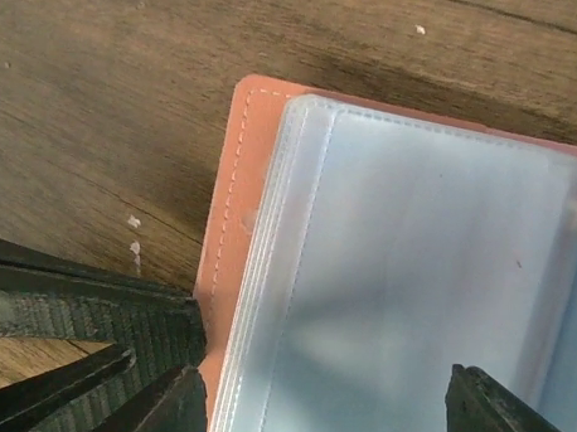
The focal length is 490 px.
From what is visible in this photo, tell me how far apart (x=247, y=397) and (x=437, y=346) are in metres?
0.043

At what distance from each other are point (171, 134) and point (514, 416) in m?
0.122

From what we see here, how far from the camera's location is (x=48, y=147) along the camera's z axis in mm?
174

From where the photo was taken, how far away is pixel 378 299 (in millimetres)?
104

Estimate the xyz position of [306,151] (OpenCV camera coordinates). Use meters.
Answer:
(0.004, -0.013, 0.102)

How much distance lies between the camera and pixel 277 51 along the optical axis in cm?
14.0

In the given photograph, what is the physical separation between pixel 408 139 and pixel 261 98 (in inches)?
1.34

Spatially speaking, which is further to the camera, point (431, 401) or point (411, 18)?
point (411, 18)

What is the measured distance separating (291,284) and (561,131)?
72 millimetres

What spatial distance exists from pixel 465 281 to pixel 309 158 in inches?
1.66

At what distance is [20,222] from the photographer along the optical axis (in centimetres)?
17.9

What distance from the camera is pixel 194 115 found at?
5.93 inches

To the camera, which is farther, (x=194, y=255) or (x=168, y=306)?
(x=194, y=255)

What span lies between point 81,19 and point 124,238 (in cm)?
7.5

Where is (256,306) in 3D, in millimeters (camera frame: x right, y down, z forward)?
(-7, 20, 107)

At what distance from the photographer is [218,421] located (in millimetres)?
109

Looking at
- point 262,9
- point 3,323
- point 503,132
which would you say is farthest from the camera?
point 262,9

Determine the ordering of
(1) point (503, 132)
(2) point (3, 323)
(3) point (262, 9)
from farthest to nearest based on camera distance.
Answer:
(3) point (262, 9) → (1) point (503, 132) → (2) point (3, 323)

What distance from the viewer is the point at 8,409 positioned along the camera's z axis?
11.3cm

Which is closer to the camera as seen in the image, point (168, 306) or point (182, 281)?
point (168, 306)

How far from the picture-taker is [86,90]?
16.7 cm

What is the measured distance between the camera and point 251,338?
0.351ft

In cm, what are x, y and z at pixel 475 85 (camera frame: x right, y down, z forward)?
(4.6, -3.2, 11.9)
